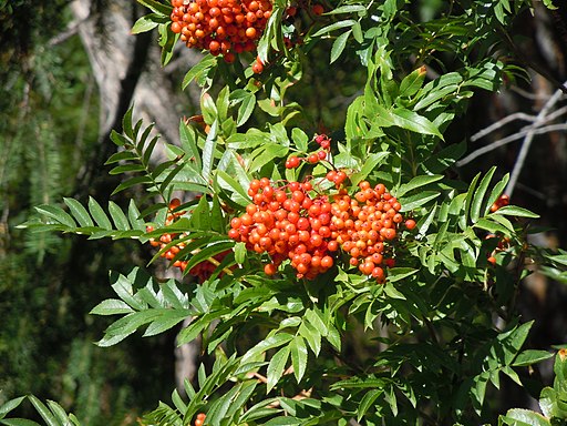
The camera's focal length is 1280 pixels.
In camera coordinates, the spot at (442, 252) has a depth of 923 millimeters.
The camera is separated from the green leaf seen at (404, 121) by 936 millimeters.
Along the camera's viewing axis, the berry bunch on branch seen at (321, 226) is 907 millimeters out.
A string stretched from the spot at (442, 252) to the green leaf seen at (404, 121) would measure 100 millimeters.
